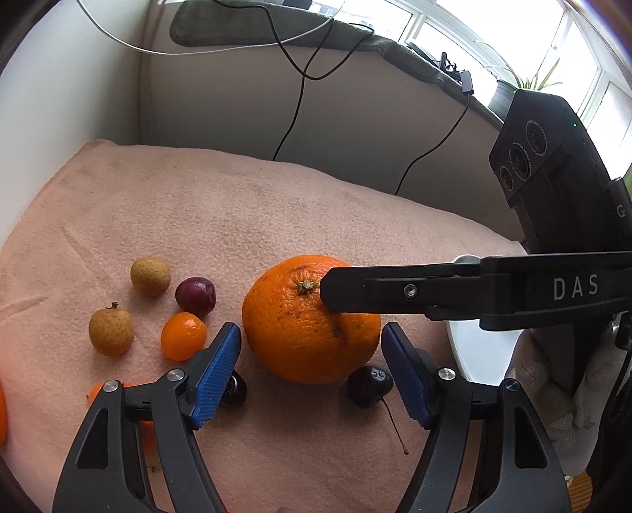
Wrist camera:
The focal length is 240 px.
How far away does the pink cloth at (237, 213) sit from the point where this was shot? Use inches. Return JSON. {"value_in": 7.5}
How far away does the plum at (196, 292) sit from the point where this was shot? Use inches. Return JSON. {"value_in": 4.9}
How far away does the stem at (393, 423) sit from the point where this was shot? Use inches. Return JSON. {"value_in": 4.8}
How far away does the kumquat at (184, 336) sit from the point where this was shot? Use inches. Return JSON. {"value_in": 4.3}
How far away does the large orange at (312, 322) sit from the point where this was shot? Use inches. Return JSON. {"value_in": 3.9}
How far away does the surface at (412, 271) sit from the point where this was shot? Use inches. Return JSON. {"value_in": 3.2}
